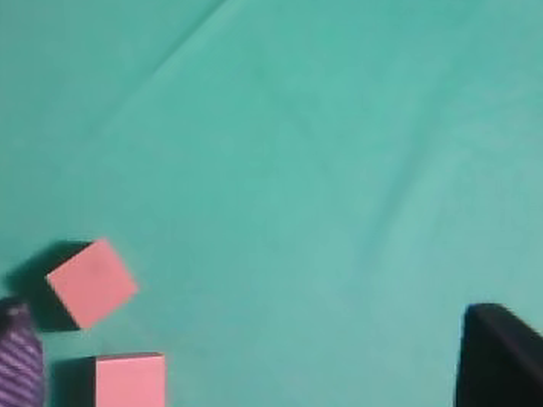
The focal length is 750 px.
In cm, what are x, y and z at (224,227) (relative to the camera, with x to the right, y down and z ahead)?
(-2.4, 1.2, 38.4)

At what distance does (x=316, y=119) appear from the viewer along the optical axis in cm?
40.9

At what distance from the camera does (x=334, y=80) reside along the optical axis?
0.42m

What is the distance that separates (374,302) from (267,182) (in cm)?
8.5

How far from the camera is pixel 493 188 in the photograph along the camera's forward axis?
436 millimetres

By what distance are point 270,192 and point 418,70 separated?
118 mm

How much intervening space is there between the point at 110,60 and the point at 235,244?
0.377 ft

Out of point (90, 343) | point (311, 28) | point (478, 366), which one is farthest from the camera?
point (311, 28)

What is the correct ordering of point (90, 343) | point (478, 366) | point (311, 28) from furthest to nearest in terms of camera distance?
point (311, 28) → point (90, 343) → point (478, 366)

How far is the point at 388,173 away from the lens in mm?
417

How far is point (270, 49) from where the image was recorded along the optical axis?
40.6cm

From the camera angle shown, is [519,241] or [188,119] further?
[519,241]

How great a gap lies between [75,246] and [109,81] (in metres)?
0.09

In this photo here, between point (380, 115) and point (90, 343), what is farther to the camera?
point (380, 115)

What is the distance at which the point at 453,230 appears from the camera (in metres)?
0.42

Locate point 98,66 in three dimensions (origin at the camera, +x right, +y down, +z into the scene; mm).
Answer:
(-89, -70, 378)

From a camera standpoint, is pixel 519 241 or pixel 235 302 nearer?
pixel 235 302

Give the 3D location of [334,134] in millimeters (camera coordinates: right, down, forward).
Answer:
(35, -38, 410)

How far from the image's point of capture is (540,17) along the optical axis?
45.4 centimetres

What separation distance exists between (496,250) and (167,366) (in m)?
0.19

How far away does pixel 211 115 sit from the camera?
389mm

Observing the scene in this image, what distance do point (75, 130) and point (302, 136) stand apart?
0.12 metres

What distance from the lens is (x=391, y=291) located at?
40.6 cm
